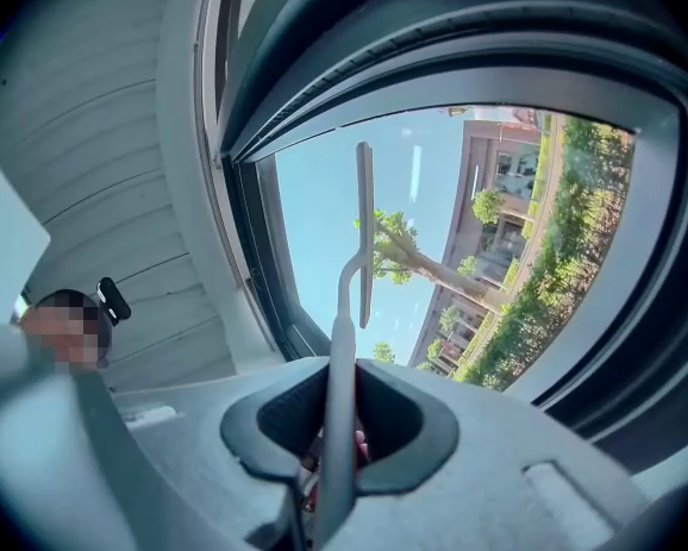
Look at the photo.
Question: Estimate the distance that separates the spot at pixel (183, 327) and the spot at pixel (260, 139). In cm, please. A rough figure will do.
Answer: 191

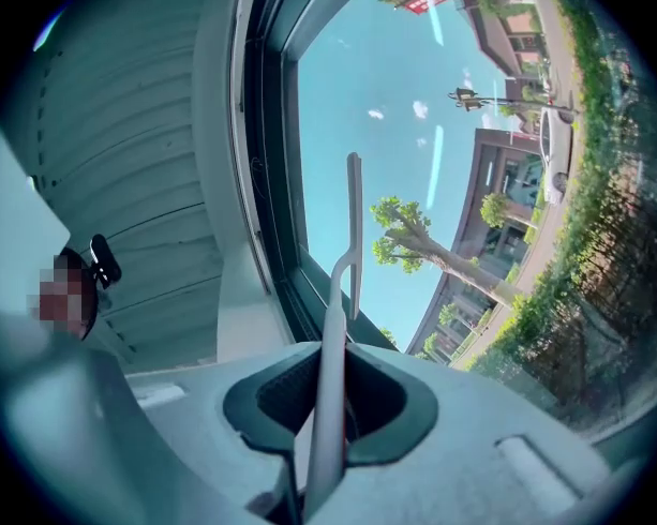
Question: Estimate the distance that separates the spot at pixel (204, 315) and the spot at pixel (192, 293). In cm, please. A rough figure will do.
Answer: 30

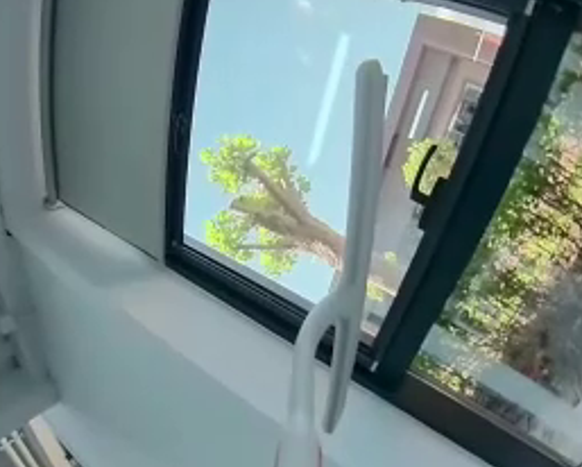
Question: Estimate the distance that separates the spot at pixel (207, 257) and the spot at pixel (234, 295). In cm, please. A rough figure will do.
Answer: 16

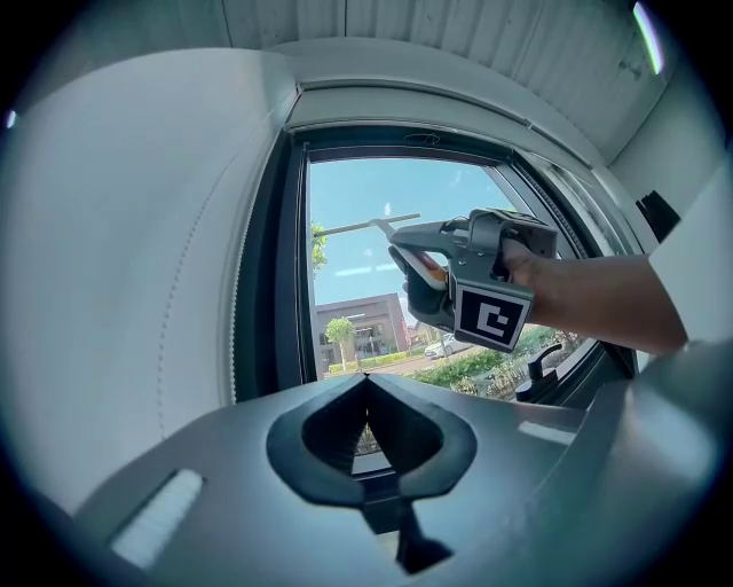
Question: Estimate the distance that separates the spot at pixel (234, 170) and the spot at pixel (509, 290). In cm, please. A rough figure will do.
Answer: 31

